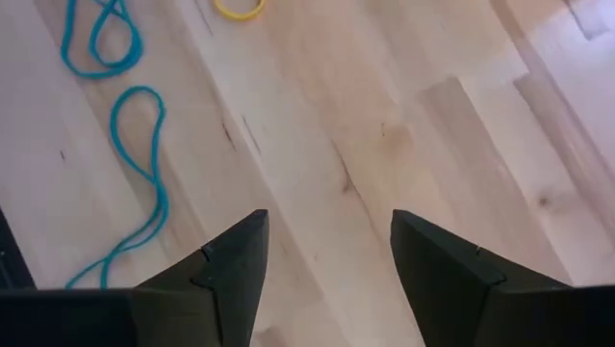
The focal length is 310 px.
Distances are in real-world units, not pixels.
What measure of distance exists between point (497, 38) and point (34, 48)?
0.284 metres

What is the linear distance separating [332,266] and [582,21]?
8.74 inches

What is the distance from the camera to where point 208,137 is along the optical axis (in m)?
0.185

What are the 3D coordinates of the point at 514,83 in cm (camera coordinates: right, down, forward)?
(12.9, -5.6, 19.5)

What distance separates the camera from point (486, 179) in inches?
7.44

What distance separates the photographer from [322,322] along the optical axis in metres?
0.178

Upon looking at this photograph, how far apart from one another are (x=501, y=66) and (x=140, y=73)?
223 millimetres

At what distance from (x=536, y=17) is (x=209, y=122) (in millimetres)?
217

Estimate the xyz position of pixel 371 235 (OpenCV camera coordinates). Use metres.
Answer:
(0.038, 0.036, 0.184)

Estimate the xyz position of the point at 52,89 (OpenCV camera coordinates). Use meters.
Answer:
(-0.151, -0.050, 0.184)

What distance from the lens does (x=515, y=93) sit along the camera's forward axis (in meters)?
0.194

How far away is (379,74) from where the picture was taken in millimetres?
192

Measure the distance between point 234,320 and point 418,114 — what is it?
16.2 cm

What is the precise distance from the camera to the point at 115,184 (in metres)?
0.181

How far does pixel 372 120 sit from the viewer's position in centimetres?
18.9

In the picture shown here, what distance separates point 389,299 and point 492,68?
0.507 feet

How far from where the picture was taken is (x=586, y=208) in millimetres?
190

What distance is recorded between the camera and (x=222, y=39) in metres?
0.190

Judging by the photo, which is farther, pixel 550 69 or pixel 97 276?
pixel 550 69
